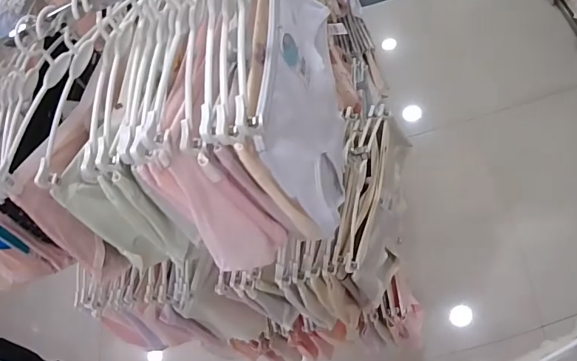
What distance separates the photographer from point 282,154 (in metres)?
0.37

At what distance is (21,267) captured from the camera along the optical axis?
0.51m

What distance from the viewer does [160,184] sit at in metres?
0.34

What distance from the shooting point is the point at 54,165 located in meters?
0.41

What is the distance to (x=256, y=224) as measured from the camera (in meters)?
0.42

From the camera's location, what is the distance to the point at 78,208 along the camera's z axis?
41.7 cm

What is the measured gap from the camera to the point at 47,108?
417mm

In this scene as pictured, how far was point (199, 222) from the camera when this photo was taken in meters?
0.36

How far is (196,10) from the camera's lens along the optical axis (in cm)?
36.7

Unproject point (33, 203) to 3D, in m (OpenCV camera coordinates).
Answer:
(-0.246, 0.030, 0.392)
